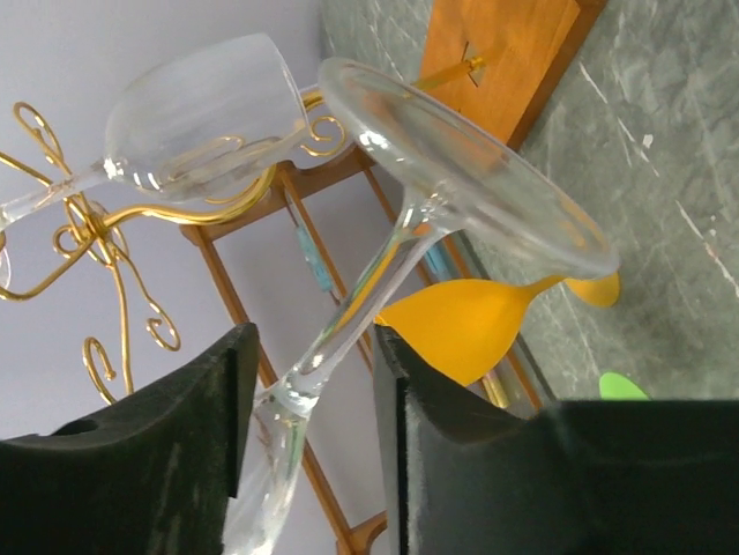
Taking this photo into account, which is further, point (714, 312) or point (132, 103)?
point (714, 312)

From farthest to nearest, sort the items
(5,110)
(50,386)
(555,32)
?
(50,386)
(5,110)
(555,32)

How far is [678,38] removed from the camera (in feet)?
0.80

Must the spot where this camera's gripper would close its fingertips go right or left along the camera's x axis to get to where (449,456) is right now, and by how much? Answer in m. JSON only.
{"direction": "right", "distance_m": 0.024}

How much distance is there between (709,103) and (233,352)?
0.25 metres

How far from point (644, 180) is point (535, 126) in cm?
9.9

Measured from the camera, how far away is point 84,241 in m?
0.32

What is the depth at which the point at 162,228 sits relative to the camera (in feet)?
2.69

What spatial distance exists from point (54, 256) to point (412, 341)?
713mm

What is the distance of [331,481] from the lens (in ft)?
2.35

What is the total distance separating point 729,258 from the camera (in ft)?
0.91

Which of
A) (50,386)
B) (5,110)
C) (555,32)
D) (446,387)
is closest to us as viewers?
(446,387)

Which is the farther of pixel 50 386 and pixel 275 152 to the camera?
pixel 50 386

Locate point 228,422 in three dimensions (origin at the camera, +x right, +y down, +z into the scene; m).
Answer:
(-0.030, 0.030, 0.102)

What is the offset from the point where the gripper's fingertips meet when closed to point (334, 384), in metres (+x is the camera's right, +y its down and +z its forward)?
(-0.038, 0.141, 0.596)

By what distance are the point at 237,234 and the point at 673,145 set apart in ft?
2.12

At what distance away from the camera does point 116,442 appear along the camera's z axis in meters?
0.06

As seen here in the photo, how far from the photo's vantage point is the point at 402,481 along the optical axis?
8.6cm

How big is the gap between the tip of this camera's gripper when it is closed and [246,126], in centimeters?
14.2

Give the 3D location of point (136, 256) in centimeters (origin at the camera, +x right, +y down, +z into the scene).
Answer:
(-38.8, -3.5, 80.6)

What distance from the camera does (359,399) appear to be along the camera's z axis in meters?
0.74

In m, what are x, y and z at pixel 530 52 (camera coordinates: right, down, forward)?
(0.097, -0.137, 0.310)

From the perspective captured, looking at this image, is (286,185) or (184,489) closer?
(184,489)

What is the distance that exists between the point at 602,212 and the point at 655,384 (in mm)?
142

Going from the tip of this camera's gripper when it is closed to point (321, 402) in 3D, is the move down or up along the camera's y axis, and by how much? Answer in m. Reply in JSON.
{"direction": "down", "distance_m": 0.167}

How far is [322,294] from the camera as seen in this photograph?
0.79 metres

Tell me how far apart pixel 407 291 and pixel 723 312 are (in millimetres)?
495
